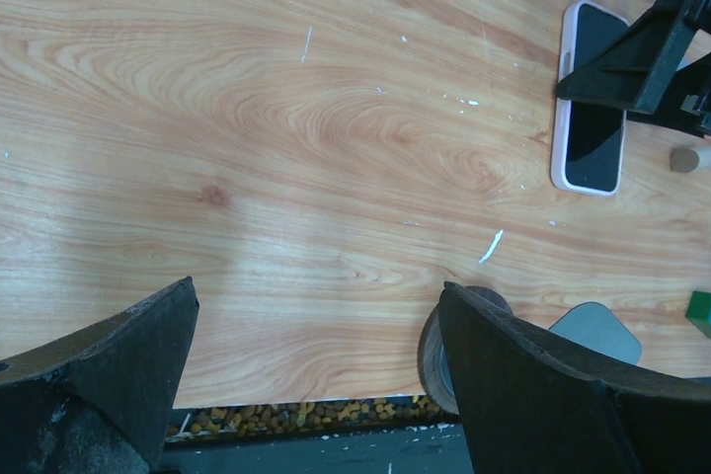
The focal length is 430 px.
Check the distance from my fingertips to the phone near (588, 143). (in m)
0.313

